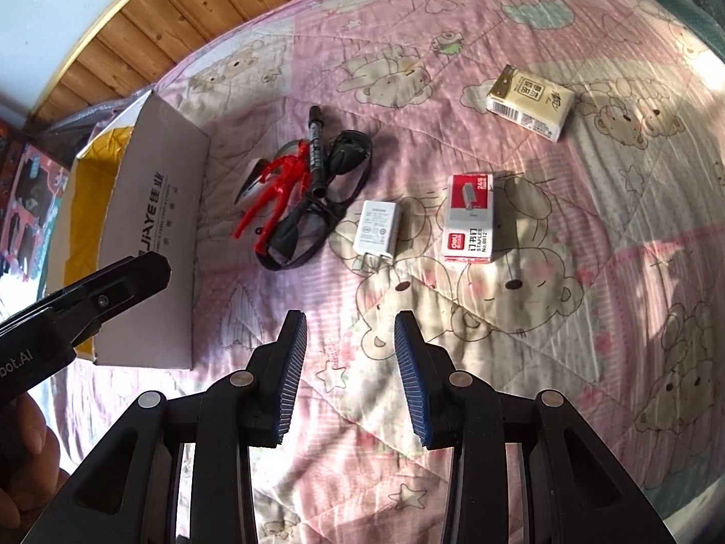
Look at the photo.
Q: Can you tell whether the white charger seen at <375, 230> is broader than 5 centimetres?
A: No
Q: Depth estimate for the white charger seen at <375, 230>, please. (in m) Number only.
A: 0.247
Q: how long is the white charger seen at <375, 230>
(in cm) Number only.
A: 4.5
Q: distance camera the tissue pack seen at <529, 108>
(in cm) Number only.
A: 22.3
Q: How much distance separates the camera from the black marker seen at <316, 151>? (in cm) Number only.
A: 27.7
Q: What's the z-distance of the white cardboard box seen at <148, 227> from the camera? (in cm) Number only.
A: 27.6
